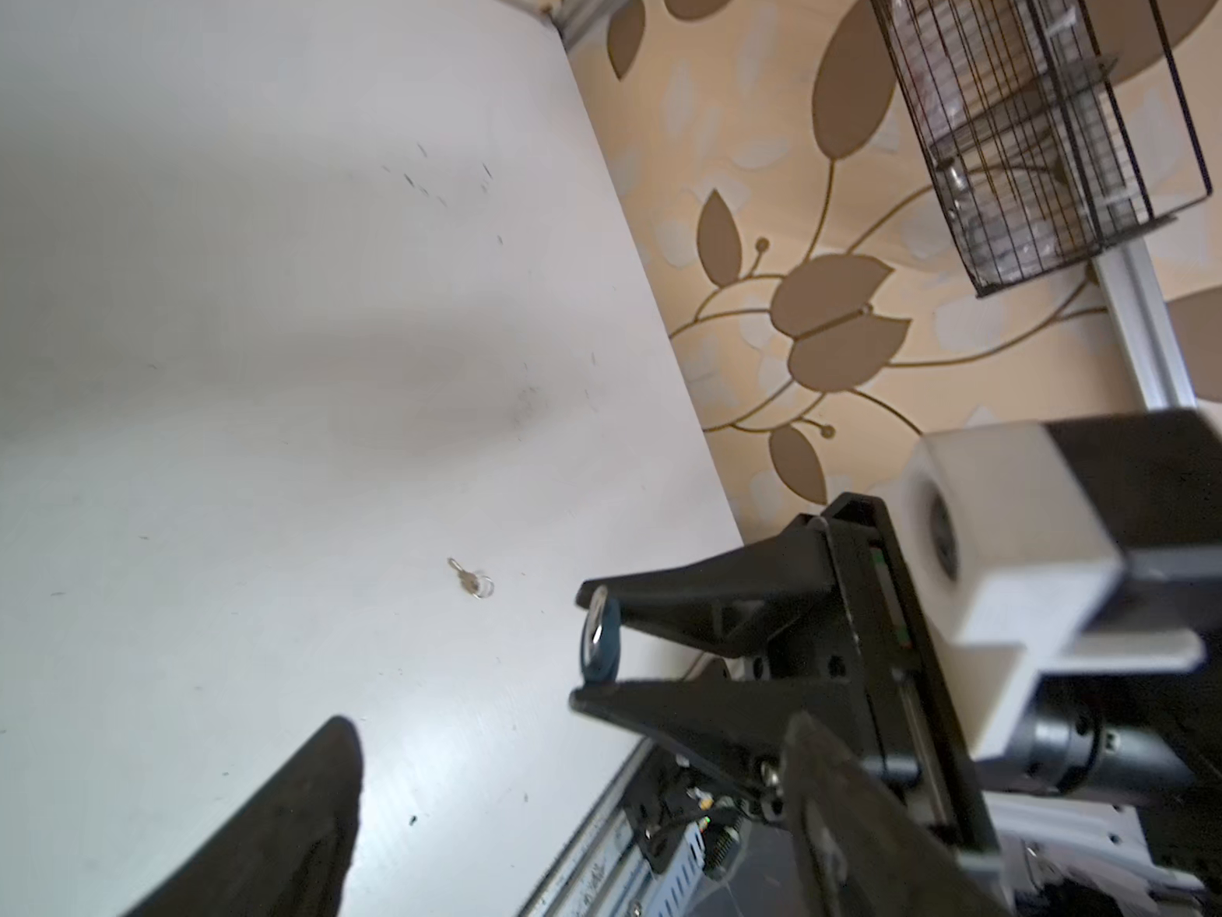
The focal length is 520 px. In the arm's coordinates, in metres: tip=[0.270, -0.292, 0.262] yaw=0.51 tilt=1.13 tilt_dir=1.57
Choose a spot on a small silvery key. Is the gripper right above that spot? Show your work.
Small silvery key: pixel (470, 579)
Where the gripper would land: (197, 729)
Offset right in the image ≈ 0.145 m
Offset up in the image ≈ 0.086 m
Image right, in the arm's axes = (cos(yaw), sin(yaw)) = (cos(0.51), sin(0.51)) = (0.873, 0.488)
Image up, in the arm's axes = (-sin(yaw), cos(yaw)) = (-0.488, 0.873)
Move = offset right × image right + offset up × image up = 0.145 × (0.873, 0.488) + 0.086 × (-0.488, 0.873) = (0.085, 0.146) m
New position = tip + move = (0.270, -0.292) + (0.085, 0.146) = (0.355, -0.146) m
Distance to move = √(0.085² + 0.146²) = 0.169 m
Lined up (within 0.02 m)? 0.169 ≥ 0.02, so no
